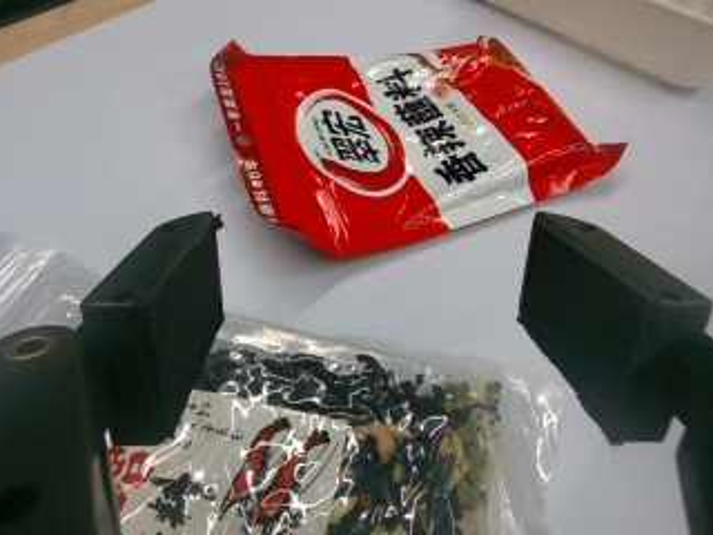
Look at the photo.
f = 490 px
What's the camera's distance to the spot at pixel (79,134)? 28.7 centimetres.
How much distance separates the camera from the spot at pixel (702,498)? 6.5 centimetres.
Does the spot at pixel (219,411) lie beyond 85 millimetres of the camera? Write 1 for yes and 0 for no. 1
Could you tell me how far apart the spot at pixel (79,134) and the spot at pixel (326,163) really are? 15.3 centimetres.
